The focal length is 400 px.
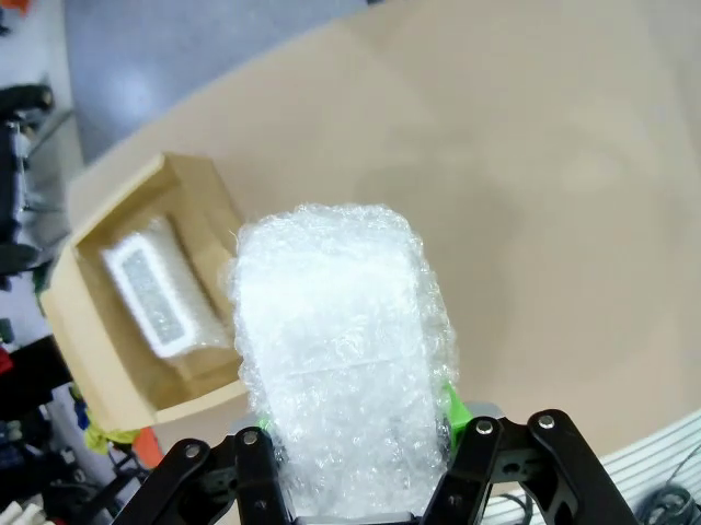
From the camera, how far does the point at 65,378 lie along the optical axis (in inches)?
50.51

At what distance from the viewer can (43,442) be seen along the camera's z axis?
1907mm

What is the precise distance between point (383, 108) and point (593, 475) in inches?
14.75

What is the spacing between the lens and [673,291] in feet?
1.16

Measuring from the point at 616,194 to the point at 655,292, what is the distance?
0.12 m

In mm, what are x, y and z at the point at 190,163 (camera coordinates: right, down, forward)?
(-167, -108, 374)

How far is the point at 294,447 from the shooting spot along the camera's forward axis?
0.10m

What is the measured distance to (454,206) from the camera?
0.39m

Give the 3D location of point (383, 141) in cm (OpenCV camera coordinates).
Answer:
(3.1, -12.9, 38.8)

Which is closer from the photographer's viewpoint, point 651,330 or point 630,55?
point 630,55

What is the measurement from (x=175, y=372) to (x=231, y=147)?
0.950 ft

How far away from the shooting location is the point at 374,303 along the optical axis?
10.0cm

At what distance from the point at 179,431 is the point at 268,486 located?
0.52m

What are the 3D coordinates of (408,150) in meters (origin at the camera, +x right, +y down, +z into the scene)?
(0.055, -0.119, 0.386)

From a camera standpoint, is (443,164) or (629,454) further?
(629,454)

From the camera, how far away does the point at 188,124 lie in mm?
425

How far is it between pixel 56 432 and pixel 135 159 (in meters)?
2.43

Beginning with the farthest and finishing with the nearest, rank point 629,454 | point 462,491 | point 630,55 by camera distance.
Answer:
point 629,454 → point 630,55 → point 462,491

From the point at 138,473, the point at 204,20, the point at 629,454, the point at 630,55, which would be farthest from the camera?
the point at 138,473

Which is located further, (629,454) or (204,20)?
(204,20)

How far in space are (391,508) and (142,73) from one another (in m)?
1.81

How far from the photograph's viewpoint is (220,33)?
130.0 centimetres

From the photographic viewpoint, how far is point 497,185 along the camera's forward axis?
0.38 meters
